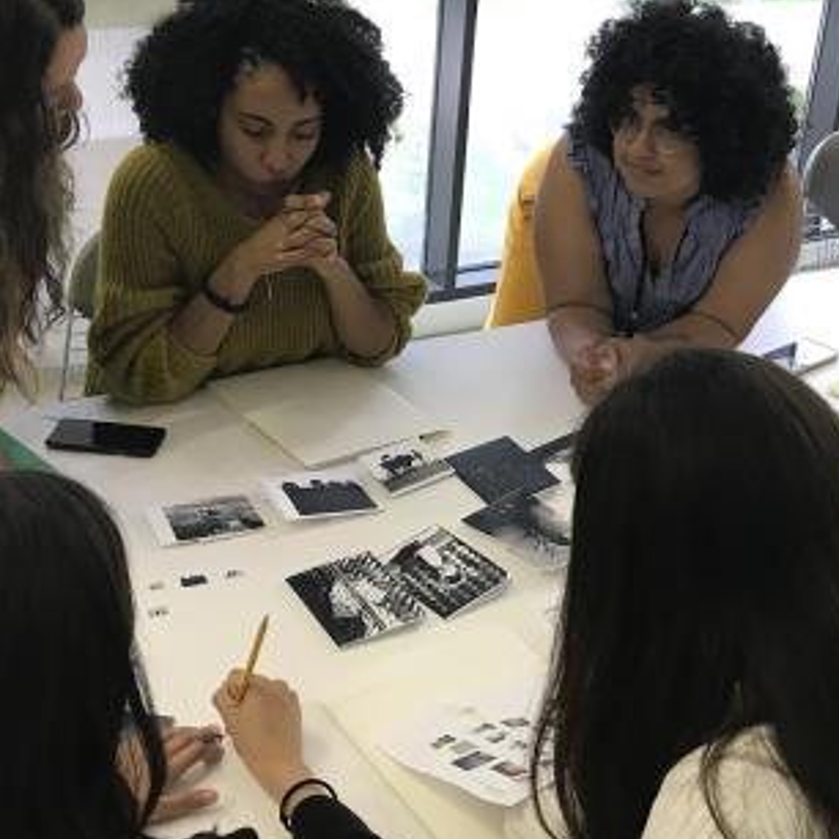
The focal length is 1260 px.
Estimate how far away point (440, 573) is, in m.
1.683
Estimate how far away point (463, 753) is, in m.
1.362
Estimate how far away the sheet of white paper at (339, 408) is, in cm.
207.8
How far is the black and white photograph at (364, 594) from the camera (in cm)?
160.2
